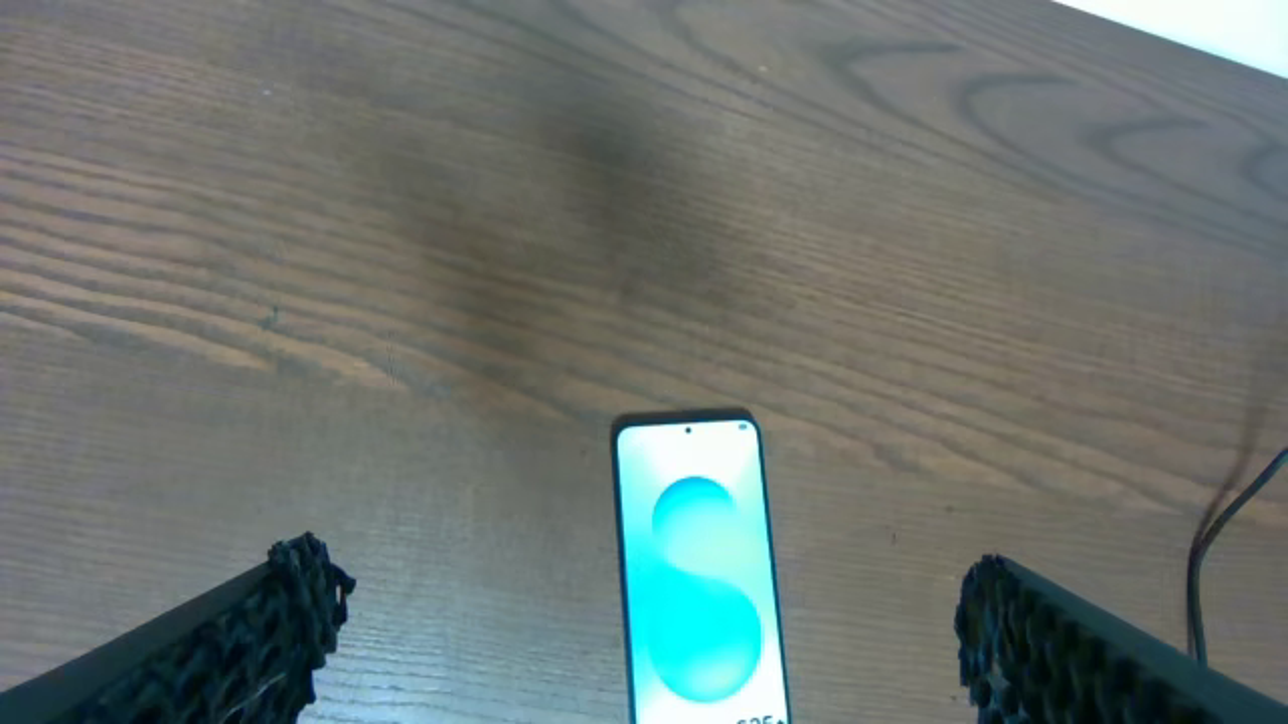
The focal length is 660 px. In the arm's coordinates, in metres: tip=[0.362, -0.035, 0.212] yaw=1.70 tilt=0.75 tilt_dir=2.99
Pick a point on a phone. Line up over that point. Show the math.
Phone: pixel (695, 539)
Going straight down, the gripper lands at: (528, 550)
Gap right in the image ≈ 0.077 m
Gap up in the image ≈ 0.006 m
Image right, in the arm's axes = (cos(yaw), sin(yaw)) = (cos(1.70), sin(1.70)) = (-0.129, 0.992)
Image up, in the arm's axes = (-sin(yaw), cos(yaw)) = (-0.992, -0.129)
Move = gap right × image right + gap up × image up = 0.077 × (-0.129, 0.992) + 0.006 × (-0.992, -0.129) = (-0.016, 0.076) m
New position = tip + move = (0.362, -0.035) + (-0.016, 0.076) = (0.346, 0.041) m
Length of the move = √((-0.016)² + 0.076²) = 0.078 m
Lined up to begin with (within 0.02 m)? 0.078 ≥ 0.02, so no
